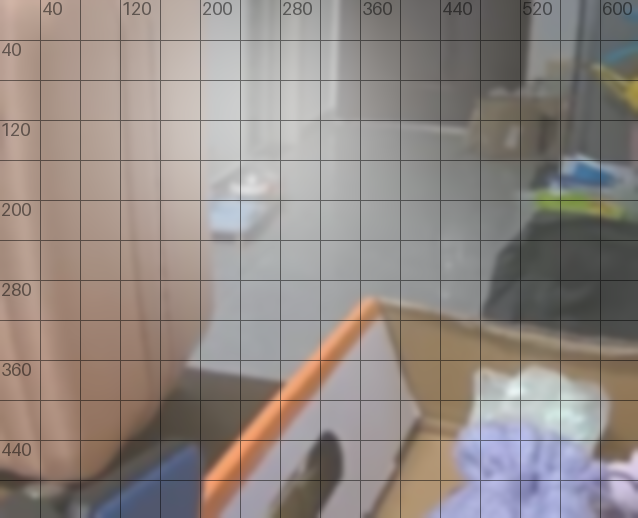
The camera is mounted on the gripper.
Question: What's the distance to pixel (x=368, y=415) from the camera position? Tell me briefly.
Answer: 0.33 m or so.

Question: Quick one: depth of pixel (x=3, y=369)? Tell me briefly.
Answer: Approximately 0.29 m.

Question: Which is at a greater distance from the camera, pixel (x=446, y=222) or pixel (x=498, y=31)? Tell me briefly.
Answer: Pixel (x=498, y=31), by depth.

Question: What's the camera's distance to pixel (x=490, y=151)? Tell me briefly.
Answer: It's roughly 3.87 m from the lens.

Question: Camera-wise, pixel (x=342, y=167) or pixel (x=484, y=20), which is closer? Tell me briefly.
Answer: It's pixel (x=342, y=167).

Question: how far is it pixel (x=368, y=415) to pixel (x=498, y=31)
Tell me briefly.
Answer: About 4.32 m.

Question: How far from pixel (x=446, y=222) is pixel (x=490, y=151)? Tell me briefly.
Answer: Straight line: 1.14 m.

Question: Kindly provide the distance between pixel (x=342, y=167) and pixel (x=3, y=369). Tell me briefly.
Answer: Roughly 3.39 m.

